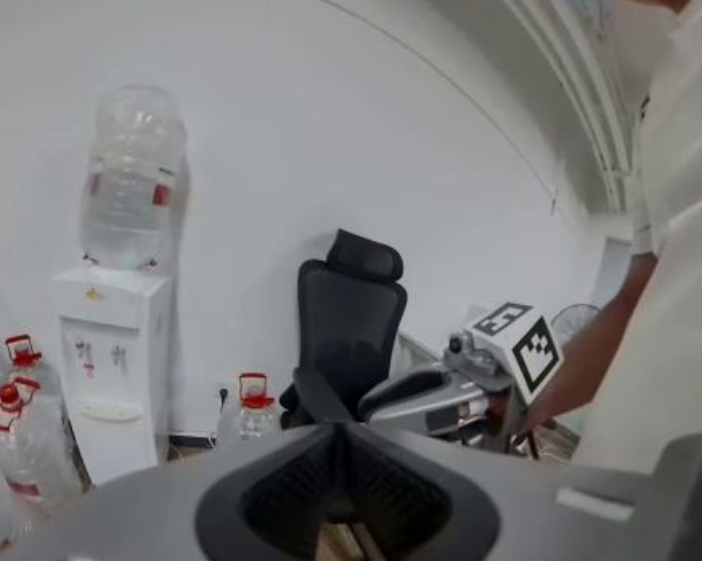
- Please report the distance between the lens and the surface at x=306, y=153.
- The surface at x=306, y=153 sits about 882 millimetres away.
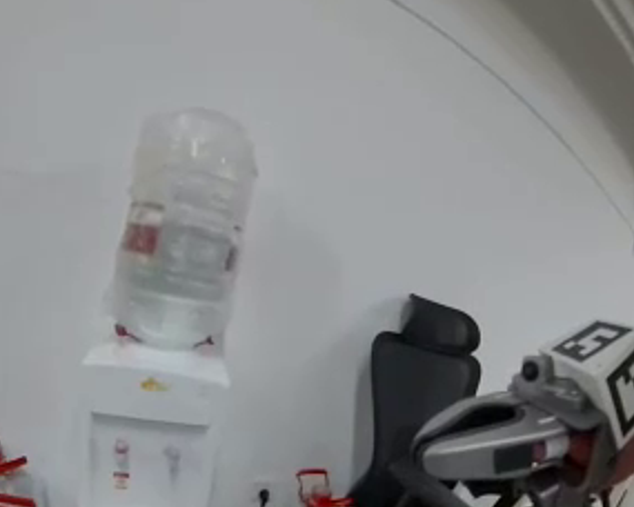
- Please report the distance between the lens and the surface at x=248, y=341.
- The surface at x=248, y=341 sits about 928 millimetres away.
